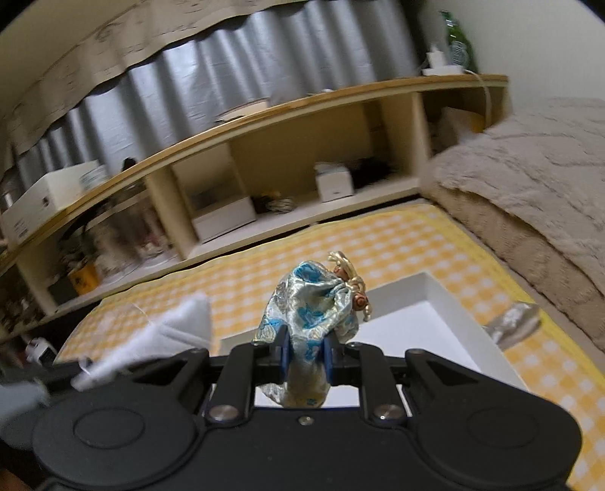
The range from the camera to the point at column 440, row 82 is 21.8 inches.
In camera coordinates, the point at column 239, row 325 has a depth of 18.4 inches.
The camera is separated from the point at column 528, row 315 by 11.1 inches.
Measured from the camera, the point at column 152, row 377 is 2.8 inches away.
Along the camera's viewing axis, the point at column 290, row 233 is 27.9 inches out.
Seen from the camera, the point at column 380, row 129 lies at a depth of 33.0 inches.
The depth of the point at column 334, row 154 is 33.9 inches.
